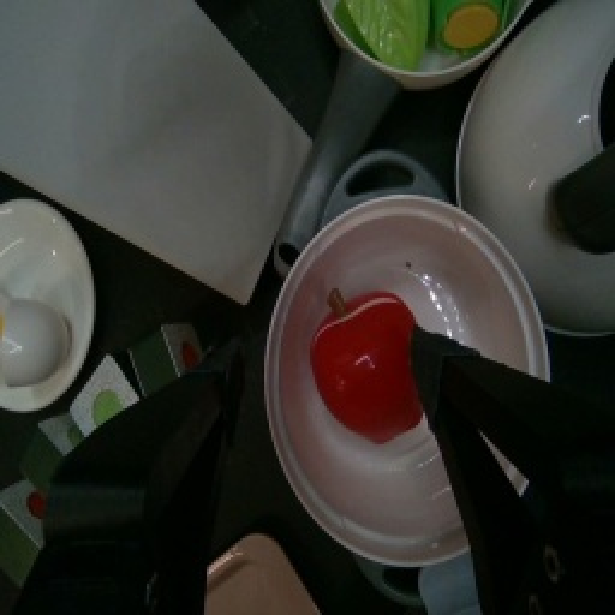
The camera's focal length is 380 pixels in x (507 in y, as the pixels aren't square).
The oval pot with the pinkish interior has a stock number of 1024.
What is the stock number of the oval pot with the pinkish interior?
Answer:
Its stock number is 1024.
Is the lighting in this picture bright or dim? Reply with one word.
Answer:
Dim
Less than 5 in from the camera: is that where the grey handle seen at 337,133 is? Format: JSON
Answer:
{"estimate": false}
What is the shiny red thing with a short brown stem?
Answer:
A toy apple
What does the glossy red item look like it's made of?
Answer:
It seems to be made of plastic.
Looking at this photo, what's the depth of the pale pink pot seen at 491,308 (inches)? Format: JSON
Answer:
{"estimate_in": 7.0}
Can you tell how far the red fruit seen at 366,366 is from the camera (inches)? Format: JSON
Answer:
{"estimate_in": 6.5}
